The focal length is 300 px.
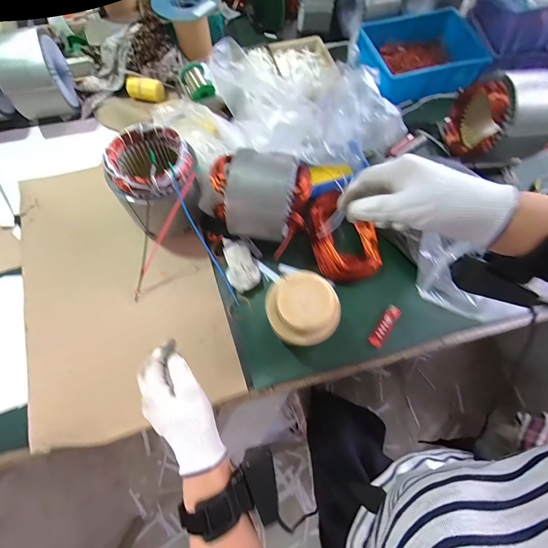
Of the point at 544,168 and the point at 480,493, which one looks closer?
the point at 480,493

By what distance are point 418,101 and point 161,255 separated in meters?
0.802

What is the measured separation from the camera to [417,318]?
1.921 ft

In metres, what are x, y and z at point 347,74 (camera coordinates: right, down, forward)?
(0.146, -0.392, 0.610)

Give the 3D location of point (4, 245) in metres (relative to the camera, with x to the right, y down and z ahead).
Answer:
(-0.551, -0.056, 0.639)

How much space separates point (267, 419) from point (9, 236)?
2.937ft

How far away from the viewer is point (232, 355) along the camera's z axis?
0.553 metres

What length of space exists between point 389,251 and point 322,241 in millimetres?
149

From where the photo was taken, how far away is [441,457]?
16.68 inches

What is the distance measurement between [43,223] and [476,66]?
3.697ft

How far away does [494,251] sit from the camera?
0.854ft

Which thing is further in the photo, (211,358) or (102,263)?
(102,263)

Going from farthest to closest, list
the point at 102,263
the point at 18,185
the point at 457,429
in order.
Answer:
the point at 457,429 → the point at 18,185 → the point at 102,263

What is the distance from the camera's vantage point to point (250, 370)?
1.778 feet

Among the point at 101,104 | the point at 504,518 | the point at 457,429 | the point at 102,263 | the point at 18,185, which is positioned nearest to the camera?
the point at 504,518

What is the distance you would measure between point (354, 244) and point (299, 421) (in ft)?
2.304

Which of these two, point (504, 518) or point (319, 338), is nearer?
point (504, 518)

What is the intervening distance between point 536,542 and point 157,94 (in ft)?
3.262

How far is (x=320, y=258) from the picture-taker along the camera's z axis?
0.611 m

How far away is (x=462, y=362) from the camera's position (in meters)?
1.455

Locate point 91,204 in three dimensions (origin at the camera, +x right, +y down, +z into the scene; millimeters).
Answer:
(-397, -150, 680)

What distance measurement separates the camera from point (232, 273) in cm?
58.0

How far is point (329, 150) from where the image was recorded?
1.796 ft
